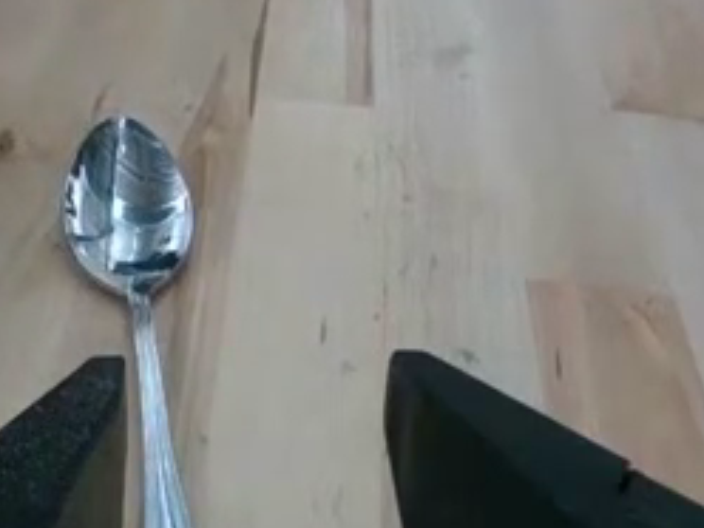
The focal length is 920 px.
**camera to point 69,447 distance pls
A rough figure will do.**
77 millimetres

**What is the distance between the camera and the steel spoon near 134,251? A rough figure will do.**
258 millimetres

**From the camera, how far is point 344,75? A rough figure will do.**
353 millimetres

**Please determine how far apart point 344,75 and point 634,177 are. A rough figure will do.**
107 millimetres

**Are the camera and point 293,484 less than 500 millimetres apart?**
yes

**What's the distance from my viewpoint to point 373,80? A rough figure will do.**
354 millimetres

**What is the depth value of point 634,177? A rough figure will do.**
332 millimetres

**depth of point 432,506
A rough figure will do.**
95 millimetres

